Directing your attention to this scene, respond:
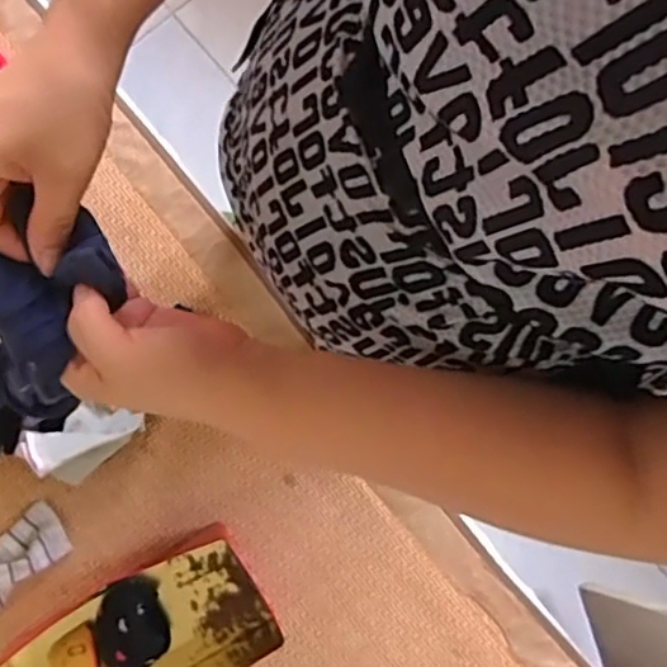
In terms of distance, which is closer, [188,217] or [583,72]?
[583,72]

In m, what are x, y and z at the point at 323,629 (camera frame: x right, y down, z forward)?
(-0.020, 0.332, 0.838)

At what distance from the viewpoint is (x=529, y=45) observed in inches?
9.19

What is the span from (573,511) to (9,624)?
26.05 inches

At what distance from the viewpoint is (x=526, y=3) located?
0.22m

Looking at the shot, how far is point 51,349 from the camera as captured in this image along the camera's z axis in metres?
0.35

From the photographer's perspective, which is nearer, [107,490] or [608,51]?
[608,51]

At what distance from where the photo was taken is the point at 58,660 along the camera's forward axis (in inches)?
29.18

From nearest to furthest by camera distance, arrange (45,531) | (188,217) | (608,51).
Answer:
(608,51) < (45,531) < (188,217)

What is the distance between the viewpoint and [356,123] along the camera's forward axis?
35.6 centimetres

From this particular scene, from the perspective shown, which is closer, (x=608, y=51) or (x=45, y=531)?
(x=608, y=51)

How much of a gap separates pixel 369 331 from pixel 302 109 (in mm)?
130

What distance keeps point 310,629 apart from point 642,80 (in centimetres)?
74.2

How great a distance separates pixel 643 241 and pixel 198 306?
2.163 ft

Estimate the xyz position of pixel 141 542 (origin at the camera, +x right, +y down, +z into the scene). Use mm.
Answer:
(-221, 235, 798)

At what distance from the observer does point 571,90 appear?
0.23 metres

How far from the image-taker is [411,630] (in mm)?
856

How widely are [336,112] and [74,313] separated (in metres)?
0.16

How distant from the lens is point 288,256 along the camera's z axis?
446mm

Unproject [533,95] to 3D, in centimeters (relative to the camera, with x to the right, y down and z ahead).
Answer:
(5.8, -7.4, 24.2)

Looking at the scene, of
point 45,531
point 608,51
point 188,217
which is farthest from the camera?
point 188,217

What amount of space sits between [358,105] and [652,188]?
17.2 cm

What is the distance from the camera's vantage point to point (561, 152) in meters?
0.23
